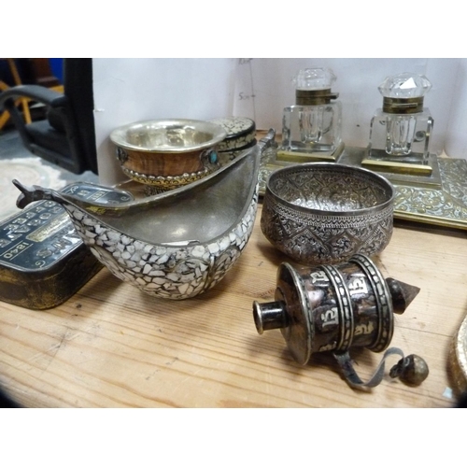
The silver bowl with repousse decoration at (327, 212) width? Answer in cm. Use a full sentence.
The silver bowl with repousse decoration at (327, 212) is roughly 10.7 centimetres across.

Can I get the width of the cut glass inkwell bottle at (403, 131)? Answer in cm. Use a full sentence.
The cut glass inkwell bottle at (403, 131) measures 6.4 centimetres across.

How far is the cut glass inkwell bottle at (403, 131) located from the silver bowl with repousse decoration at (327, 212)? Answer in cm. Use a full sentence.
The actual distance between the cut glass inkwell bottle at (403, 131) and the silver bowl with repousse decoration at (327, 212) is close to 21.8 centimetres.

Give me a length estimate for the cut glass inkwell bottle at (403, 131). Answer in cm. Use a full sentence.
In real life, the cut glass inkwell bottle at (403, 131) is about 11.3 centimetres long.

